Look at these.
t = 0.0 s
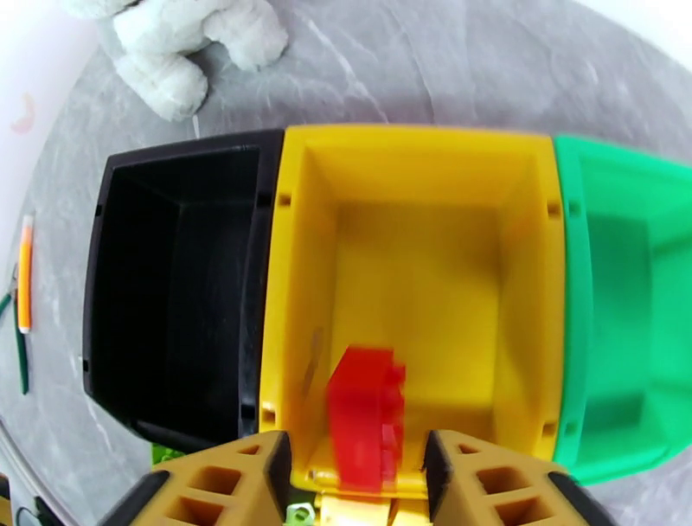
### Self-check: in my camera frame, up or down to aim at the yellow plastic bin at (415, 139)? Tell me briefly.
Direction: up.

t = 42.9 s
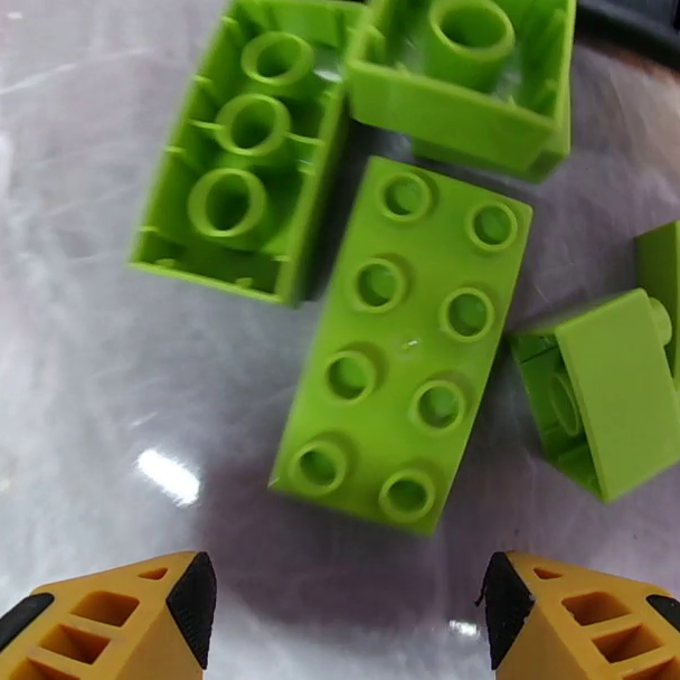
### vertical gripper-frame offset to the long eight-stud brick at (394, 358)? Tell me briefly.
Moving 4.6 centimeters up aligns it.

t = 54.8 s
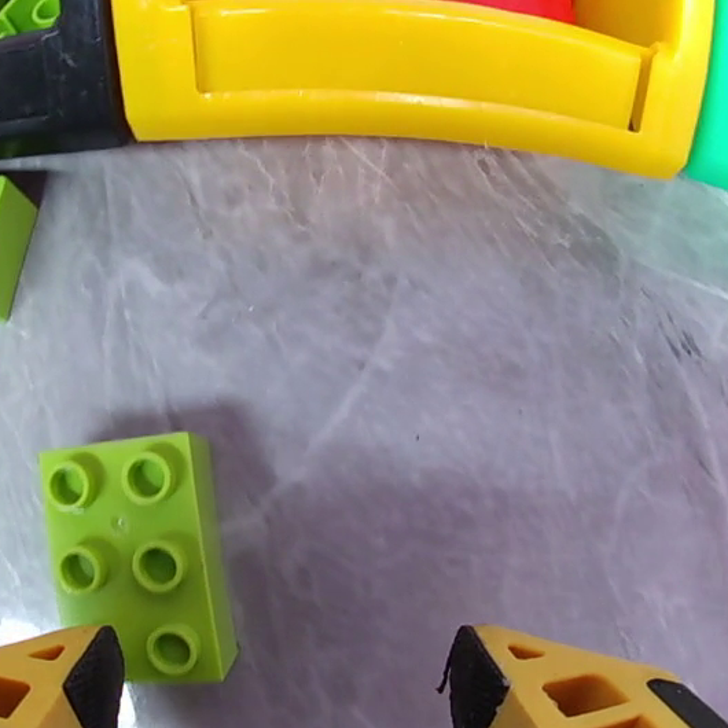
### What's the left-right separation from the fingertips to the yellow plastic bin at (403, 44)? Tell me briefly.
Should be 2.1 centimeters to the right.

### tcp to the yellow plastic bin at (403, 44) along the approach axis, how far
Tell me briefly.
Roughly 5.2 centimeters.

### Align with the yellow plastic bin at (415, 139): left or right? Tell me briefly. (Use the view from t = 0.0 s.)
Looks like right.

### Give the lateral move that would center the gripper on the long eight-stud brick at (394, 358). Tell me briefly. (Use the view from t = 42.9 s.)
0.6 centimeters to the right, approximately.

